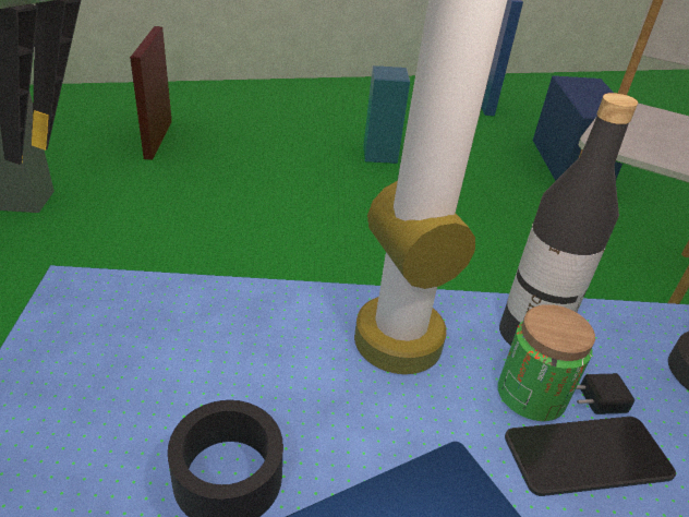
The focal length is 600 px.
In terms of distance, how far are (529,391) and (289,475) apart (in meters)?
0.254

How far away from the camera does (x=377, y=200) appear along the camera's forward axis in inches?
24.59

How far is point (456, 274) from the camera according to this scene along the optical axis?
2.019ft

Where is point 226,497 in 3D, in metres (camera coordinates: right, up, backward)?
(-0.098, -0.197, -0.493)

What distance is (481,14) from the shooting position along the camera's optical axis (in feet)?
1.520

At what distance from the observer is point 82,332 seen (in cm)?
68.7

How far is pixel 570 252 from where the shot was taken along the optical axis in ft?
2.072

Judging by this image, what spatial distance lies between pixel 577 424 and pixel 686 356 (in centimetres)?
16.5

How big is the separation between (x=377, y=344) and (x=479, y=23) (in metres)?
0.345

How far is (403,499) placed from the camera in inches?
21.57

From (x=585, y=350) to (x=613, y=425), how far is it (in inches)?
4.45

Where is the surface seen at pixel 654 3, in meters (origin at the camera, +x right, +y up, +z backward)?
(0.915, 0.753, -1.842)

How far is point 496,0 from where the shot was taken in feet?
1.513

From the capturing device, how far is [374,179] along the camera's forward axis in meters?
2.418

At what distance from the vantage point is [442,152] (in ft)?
1.749

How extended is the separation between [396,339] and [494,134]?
2339mm

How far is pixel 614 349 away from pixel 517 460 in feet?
0.752

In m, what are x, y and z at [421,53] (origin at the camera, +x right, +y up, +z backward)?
(0.064, 0.170, -0.507)
